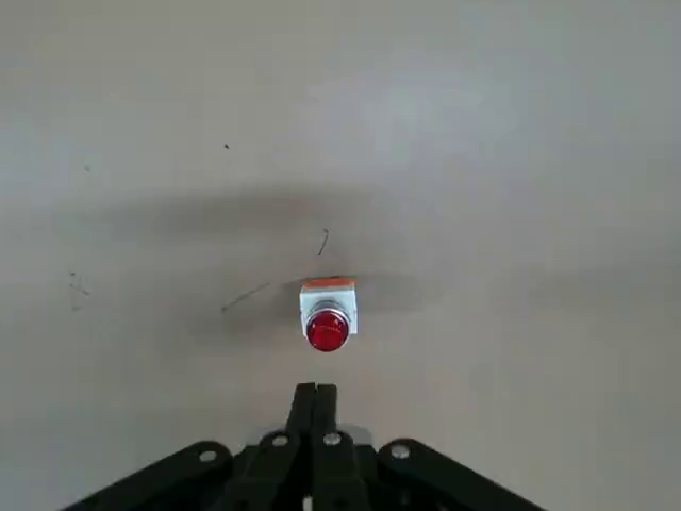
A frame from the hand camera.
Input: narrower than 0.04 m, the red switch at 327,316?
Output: yes
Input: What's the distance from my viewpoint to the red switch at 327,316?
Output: Close to 244 mm.
